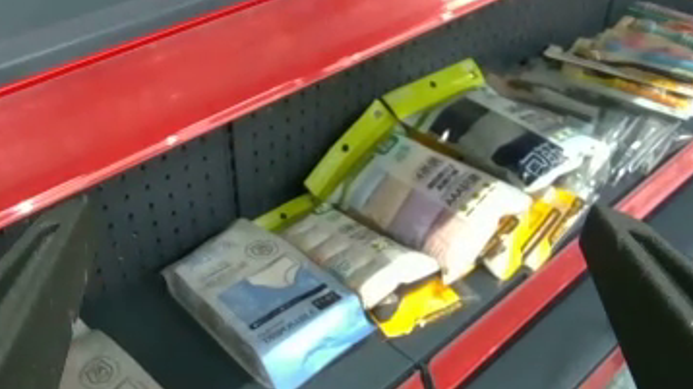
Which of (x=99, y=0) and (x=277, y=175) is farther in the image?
(x=277, y=175)

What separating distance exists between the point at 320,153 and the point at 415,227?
18.5 cm

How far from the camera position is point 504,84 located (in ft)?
3.20

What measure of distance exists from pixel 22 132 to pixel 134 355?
18.42 inches

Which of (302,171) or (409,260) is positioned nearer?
(409,260)

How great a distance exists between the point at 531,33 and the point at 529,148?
0.40 metres

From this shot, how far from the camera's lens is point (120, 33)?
22.2cm

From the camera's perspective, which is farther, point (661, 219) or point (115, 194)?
point (661, 219)

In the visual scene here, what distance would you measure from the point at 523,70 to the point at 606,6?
0.997ft

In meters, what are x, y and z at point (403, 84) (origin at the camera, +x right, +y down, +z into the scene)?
(0.074, -0.146, 0.882)

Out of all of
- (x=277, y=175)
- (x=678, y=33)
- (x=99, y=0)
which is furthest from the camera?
(x=678, y=33)

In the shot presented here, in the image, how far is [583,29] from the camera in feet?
3.88

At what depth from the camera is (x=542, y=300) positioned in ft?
2.42

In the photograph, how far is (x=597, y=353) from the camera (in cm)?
111.9

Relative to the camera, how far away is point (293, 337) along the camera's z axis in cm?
58.5

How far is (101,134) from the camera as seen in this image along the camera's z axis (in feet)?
0.73

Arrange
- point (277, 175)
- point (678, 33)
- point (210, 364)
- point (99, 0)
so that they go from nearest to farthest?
point (99, 0)
point (210, 364)
point (277, 175)
point (678, 33)

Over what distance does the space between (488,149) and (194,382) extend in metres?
0.42

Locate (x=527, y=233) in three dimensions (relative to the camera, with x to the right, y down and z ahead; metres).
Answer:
(0.199, 0.045, 0.723)

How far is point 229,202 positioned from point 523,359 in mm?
611

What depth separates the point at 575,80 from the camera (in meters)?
1.03

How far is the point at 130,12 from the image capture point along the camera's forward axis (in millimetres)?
227

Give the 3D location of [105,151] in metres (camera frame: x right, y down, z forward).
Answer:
(-0.087, -0.015, 0.224)
